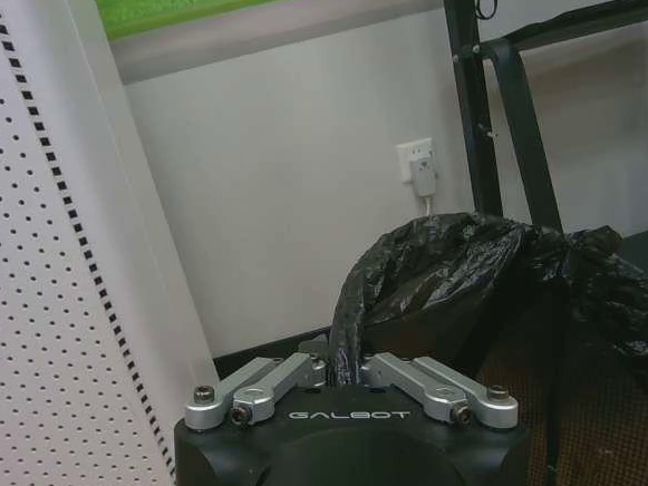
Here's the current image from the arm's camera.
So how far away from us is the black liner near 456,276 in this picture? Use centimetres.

25.4 cm, roughly.

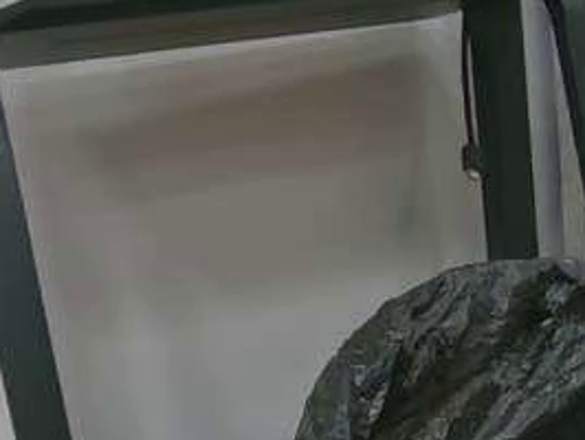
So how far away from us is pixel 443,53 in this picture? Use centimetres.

102.9 cm, roughly.

